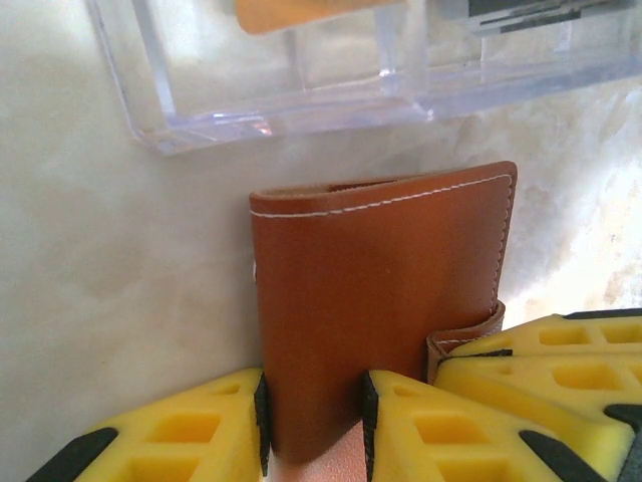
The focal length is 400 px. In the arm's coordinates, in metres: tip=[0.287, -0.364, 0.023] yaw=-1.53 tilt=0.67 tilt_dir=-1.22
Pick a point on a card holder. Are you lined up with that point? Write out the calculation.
Card holder: at (381, 291)
Where the gripper would land if lowered straight down: (317, 388)
Error right in the picture ≈ 0.009 m
Error up in the picture ≈ 0.026 m
Picture right, in the arm's axes = (cos(yaw), sin(yaw)) = (cos(-1.53), sin(-1.53)) = (0.041, -0.999)
Picture up, in the arm's axes = (-sin(yaw), cos(yaw)) = (0.999, 0.041)
Move = error right × picture right + error up × picture up = 0.009 × (0.041, -0.999) + 0.026 × (0.999, 0.041) = (0.026, -0.008) m
Goal = tip + move = (0.287, -0.364) + (0.026, -0.008) = (0.313, -0.372) m
Distance to move = √(0.026² + (-0.008)²) = 0.027 m
Lined up (within 0.02 m)? 0.027 ≥ 0.02, so no
